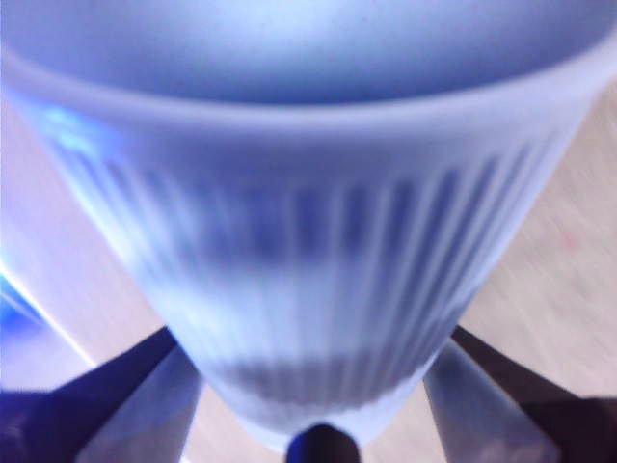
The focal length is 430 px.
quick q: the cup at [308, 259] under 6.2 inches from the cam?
yes

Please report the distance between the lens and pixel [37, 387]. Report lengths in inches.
The camera is separated from pixel [37, 387] by 7.8 inches.

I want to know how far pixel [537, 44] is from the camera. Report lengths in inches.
The picture puts pixel [537, 44] at a depth of 6.3 inches.

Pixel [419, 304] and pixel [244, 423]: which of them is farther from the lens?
Looking at pixel [419, 304] and pixel [244, 423], the one further back is pixel [244, 423].

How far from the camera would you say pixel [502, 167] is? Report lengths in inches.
From the lens, pixel [502, 167] is about 2.7 inches away.

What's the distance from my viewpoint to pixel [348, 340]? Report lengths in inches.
The z-distance from the camera to pixel [348, 340] is 3.0 inches.

